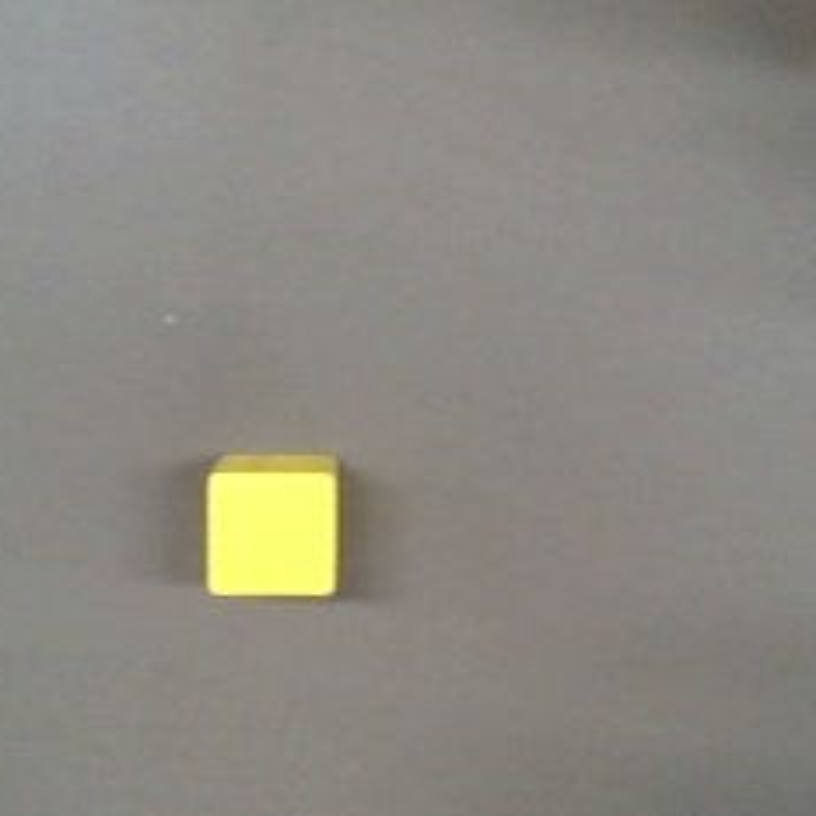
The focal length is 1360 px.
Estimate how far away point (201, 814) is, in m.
0.59
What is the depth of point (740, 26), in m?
0.56
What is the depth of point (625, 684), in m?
0.59
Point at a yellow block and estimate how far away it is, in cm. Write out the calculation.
Pixel: (271, 506)
Opposite edges: (273, 457), (273, 597)
Apparent size = 597 − 457 = 140 px
Real size ≈ 5.5 cm
Depth = focal length × real size / apparent size = 1360 × 5.5 / 140 = 53.4 cm
